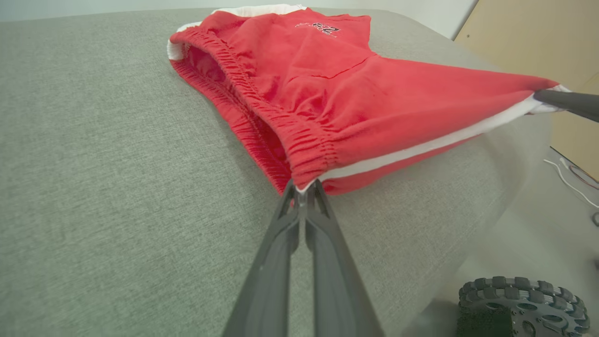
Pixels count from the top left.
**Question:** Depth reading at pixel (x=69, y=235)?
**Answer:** Approx. 0.117 m.

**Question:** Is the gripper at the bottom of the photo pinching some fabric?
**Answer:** Yes, its tips are holding the edge of the fabric.

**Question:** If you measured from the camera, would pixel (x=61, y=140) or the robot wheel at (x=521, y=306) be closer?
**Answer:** Pixel (x=61, y=140).

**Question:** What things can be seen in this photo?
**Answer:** A red and white garment on a grey-green surface, dark gripper fingers, another dark tool at the right edge, a chunky wheel, a cable and a tan panel.

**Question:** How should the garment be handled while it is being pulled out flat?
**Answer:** Pull gently to avoid overstretching it.

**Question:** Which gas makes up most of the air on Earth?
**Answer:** Nitrogen.

